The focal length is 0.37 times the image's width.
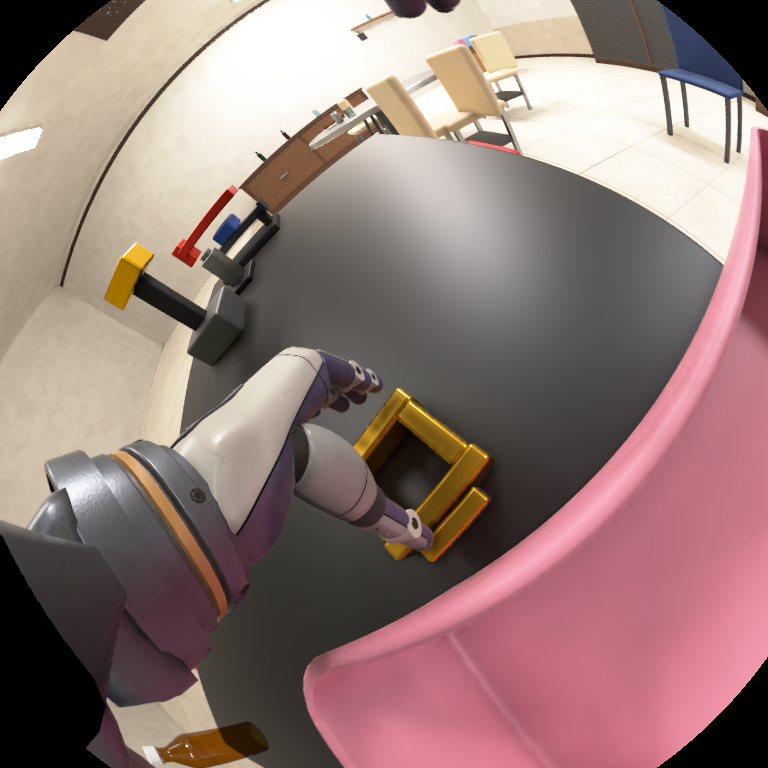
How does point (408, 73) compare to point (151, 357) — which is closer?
point (408, 73)

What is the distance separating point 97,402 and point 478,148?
7669mm

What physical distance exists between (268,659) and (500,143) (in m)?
2.227

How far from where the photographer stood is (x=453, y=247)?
292 millimetres

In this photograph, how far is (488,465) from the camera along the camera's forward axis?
168 millimetres

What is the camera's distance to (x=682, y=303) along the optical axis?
128 millimetres

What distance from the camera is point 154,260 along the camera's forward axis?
484.8 centimetres

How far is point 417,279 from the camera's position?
30.4cm

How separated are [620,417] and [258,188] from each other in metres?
5.487

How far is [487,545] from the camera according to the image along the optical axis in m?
0.162

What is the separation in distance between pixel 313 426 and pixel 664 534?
0.206 metres

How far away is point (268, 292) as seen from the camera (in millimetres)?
557

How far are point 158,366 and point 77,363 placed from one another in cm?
243.5

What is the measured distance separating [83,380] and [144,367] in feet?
6.388

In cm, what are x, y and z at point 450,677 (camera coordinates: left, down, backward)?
(-4.0, 17.8, -10.2)

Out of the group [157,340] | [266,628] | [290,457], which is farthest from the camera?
[157,340]

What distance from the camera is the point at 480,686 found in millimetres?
103

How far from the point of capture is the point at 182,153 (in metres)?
3.390

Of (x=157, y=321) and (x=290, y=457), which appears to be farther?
(x=157, y=321)

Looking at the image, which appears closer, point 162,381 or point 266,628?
point 266,628

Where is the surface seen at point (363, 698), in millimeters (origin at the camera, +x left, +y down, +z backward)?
(9, 136, -68)

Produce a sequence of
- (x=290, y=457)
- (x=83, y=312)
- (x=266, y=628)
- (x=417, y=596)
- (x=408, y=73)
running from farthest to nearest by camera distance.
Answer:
(x=83, y=312) > (x=408, y=73) > (x=266, y=628) > (x=417, y=596) > (x=290, y=457)

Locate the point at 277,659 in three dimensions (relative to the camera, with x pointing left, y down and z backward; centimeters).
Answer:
(12.2, 31.6, -19.9)
